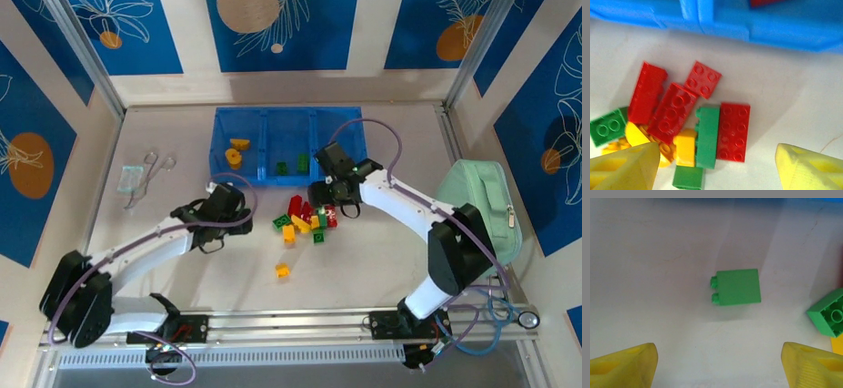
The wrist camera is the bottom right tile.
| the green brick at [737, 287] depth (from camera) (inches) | 5.5 |
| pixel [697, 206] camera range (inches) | 6.9 |
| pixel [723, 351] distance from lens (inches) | 6.4 |
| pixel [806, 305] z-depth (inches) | 7.0 |
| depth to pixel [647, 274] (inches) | 6.4 |
